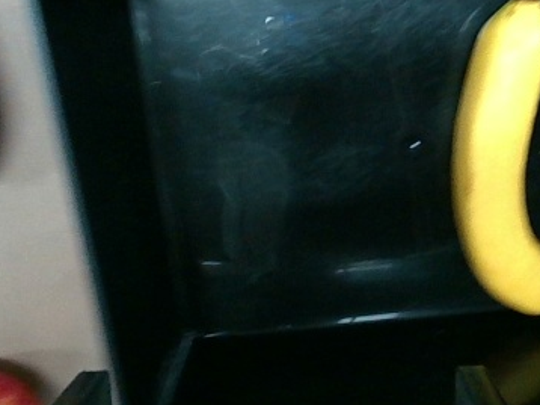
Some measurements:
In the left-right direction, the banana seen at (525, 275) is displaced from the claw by 12 centimetres right.
